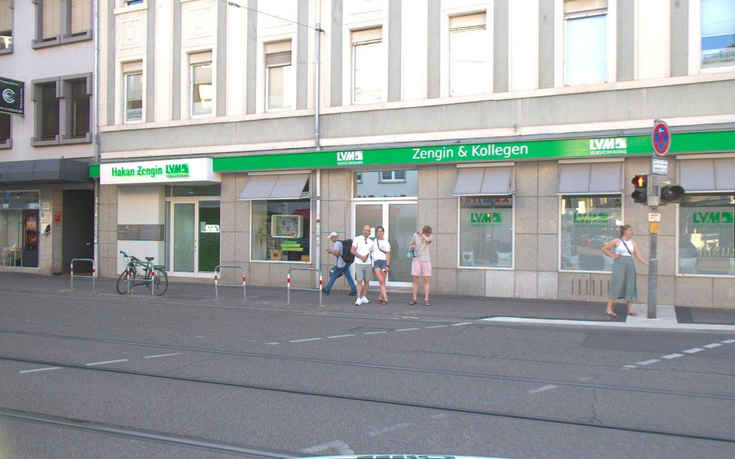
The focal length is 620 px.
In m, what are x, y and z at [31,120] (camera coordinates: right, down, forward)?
(-12.65, -3.72, 22.84)

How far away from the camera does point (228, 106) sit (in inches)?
753

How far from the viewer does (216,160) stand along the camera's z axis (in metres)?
18.9

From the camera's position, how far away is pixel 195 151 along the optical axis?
19.6 m

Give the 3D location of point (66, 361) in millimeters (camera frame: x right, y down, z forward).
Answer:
(-3884, 1638, 7827)

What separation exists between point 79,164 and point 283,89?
8433 millimetres

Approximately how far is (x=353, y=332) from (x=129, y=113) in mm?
14493

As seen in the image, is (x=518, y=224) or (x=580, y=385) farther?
(x=518, y=224)

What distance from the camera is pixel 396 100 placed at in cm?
1681

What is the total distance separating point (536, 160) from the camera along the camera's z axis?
1476cm

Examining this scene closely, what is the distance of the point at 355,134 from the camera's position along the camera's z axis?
17.3 m

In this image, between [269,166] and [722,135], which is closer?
[722,135]

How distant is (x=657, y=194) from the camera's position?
12.2 meters

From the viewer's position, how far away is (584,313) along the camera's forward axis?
13.1 meters

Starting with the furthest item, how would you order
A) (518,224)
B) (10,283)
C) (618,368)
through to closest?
(10,283)
(518,224)
(618,368)

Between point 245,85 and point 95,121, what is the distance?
20.5 feet

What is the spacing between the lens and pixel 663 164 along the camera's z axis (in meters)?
12.1

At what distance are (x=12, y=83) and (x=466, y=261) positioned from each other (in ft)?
60.9

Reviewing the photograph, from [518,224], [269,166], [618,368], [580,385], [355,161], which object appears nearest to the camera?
[580,385]

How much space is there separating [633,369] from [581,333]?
10.5 ft

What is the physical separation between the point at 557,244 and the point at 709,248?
325 centimetres

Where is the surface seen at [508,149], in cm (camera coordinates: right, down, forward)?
(327, -177, 1505)

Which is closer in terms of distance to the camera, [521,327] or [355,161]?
[521,327]
